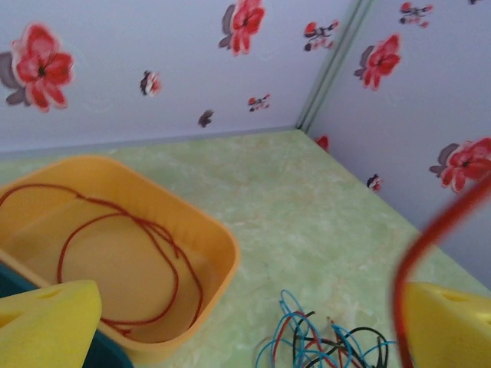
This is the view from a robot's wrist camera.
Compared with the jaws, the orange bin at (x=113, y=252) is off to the left.
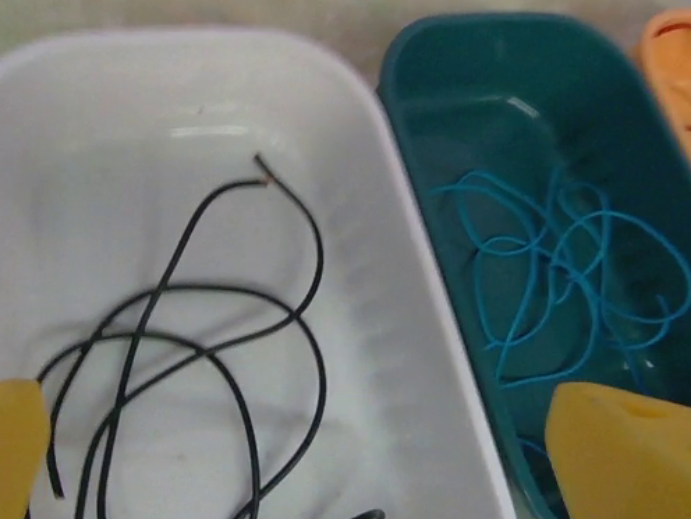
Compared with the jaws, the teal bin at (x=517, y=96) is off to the right.
